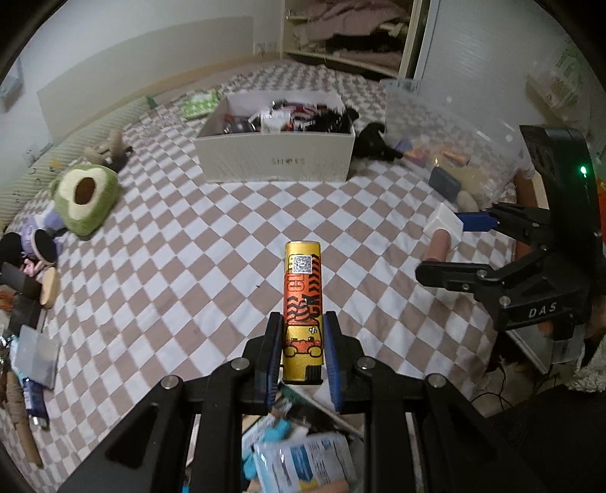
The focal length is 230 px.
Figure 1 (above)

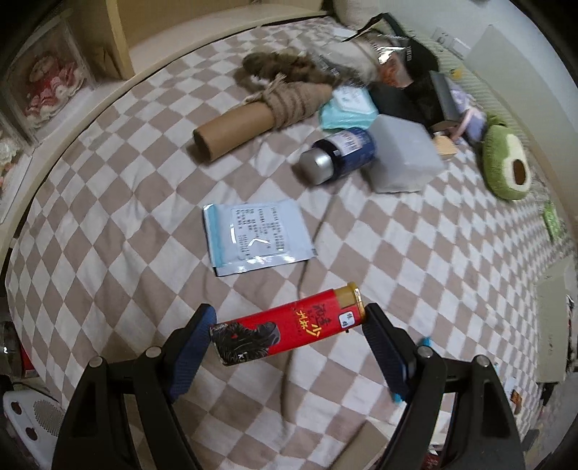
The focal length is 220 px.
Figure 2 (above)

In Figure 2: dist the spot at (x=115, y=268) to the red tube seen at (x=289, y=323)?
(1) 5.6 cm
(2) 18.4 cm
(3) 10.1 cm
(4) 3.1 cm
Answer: 2
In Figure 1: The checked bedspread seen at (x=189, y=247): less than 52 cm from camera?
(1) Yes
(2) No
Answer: 1
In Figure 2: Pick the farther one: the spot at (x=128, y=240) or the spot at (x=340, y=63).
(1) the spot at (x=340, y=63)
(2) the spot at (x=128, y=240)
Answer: 1
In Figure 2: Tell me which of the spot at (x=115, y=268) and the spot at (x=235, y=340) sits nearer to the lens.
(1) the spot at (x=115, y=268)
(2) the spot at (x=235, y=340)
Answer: 2
